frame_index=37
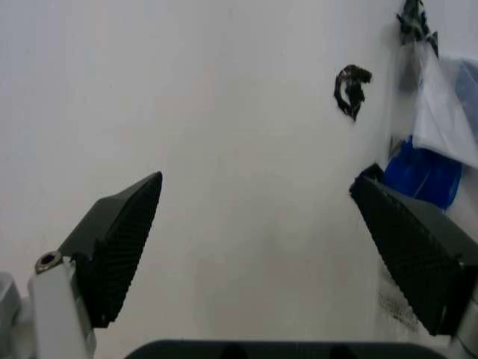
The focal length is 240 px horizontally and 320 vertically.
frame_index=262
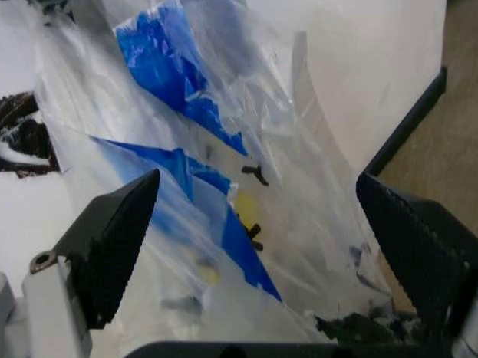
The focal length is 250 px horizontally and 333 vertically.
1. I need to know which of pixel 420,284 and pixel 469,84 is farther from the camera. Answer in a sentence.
Pixel 469,84 is the more distant one.
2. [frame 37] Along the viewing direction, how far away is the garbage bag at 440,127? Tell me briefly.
Estimated at 333 mm.
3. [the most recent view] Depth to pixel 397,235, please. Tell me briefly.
Estimated at 96 mm.
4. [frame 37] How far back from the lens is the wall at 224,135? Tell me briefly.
Approximately 394 mm.
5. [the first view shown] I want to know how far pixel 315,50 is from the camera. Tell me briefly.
391 mm.
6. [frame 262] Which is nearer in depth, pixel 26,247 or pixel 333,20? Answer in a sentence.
I'd say pixel 26,247.
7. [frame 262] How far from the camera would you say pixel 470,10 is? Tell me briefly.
Roughly 671 mm.
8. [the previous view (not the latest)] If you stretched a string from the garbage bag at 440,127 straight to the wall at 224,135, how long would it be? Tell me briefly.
Around 307 mm.
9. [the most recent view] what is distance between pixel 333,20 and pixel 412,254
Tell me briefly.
Around 342 mm, point to point.
